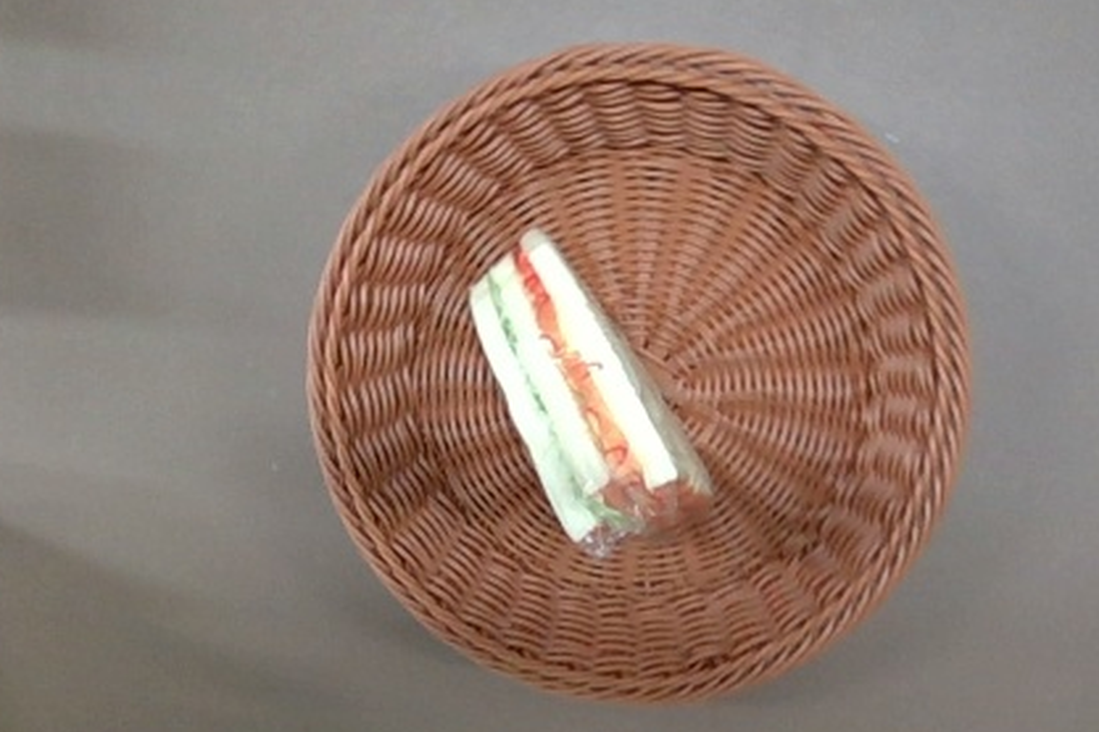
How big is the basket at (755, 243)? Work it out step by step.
Physical size ~ 28.9 cm
Opposite edges: (309, 373), (965, 373)
Size in pixels = 965 - 309 = 656 px
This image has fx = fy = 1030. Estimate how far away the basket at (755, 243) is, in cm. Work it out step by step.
Distance = focal length * physical size / size in pixels = 1030 * 28.9 / 656 = 45.4 cm
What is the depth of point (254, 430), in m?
0.52
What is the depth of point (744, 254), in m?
0.48
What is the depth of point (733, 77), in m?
0.42
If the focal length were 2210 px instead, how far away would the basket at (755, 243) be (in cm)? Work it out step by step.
Distance = focal length * physical size / size in pixels = 2210 * 28.9 / 656 = 97.4 cm
